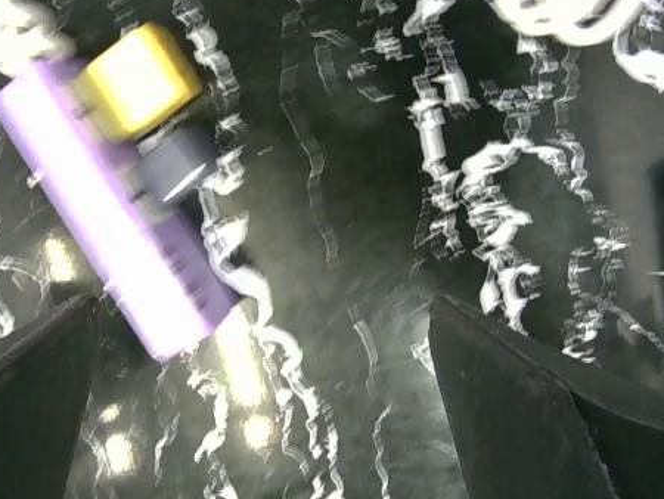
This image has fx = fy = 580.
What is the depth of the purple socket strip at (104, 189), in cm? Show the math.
True size ≈ 15.2 cm
Edges: (27, 70), (201, 337)
Apparent size = √((201 - 27)² + (337 - 70)²) = 319 px
Distance = focal length × true size / apparent size = 580 × 15.2 / 319 = 27.6 cm
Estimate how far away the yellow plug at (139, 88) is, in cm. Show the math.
True size ≈ 4.4 cm
Edges: (110, 47), (163, 121)
Apparent size = √((163 - 110)² + (121 - 47)²) = 91 px
Distance = focal length × true size / apparent size = 580 × 4.4 / 91 = 28.0 cm
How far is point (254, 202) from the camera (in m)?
0.311
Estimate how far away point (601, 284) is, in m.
0.277
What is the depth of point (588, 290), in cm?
27.9
